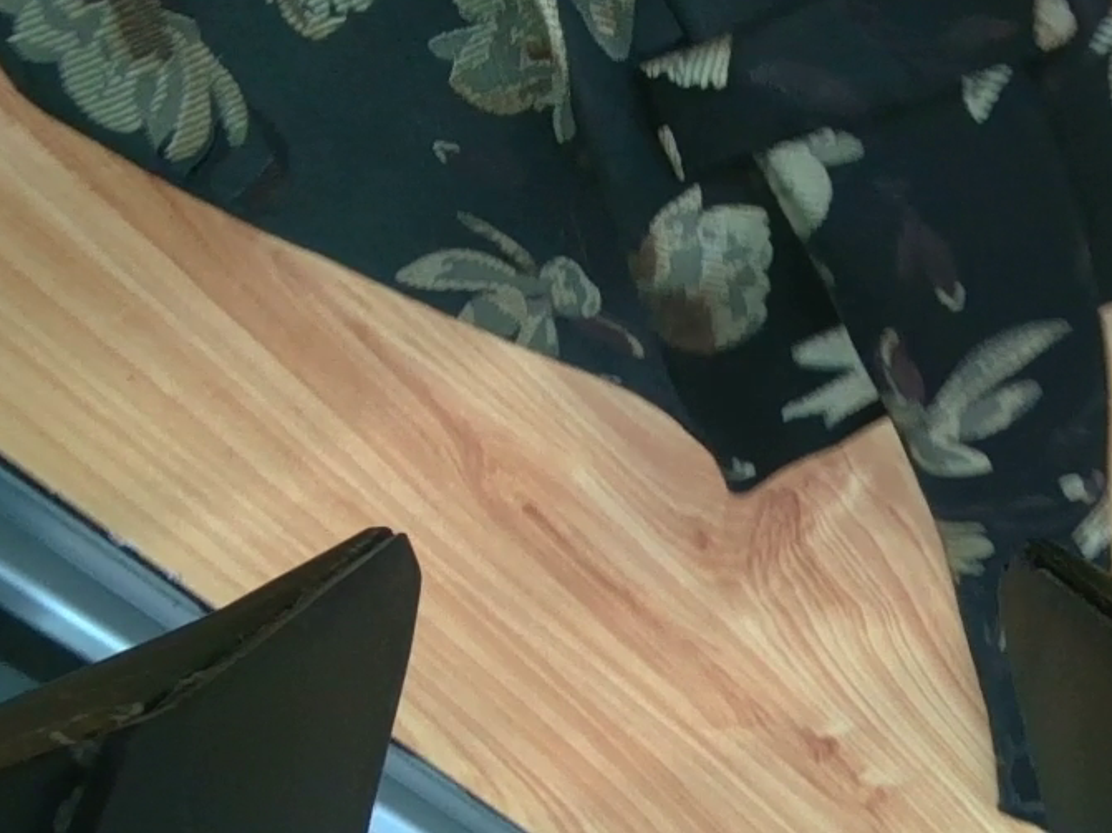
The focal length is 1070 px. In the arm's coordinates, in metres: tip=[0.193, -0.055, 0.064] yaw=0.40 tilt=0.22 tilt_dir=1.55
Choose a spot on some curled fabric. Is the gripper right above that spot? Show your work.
Curled fabric: pixel (681, 96)
Where the gripper would land: (680, 356)
Error right in the picture ≈ 0.002 m
Error up in the picture ≈ 0.047 m
Picture right, in the arm's axes = (cos(yaw), sin(yaw)) = (cos(0.40), sin(0.40)) = (0.921, 0.389)
Picture up, in the arm's axes = (-sin(yaw), cos(yaw)) = (-0.389, 0.921)
Move = error right × picture right + error up × picture up = 0.002 × (0.921, 0.389) + 0.047 × (-0.389, 0.921) = (-0.016, 0.044) m
Goal = tip + move = (0.193, -0.055) + (-0.016, 0.044) = (0.177, -0.011) m
Distance to move = √((-0.016)² + 0.044²) = 0.047 m
Lined up (within 0.02 m)? 0.047 ≥ 0.02, so no
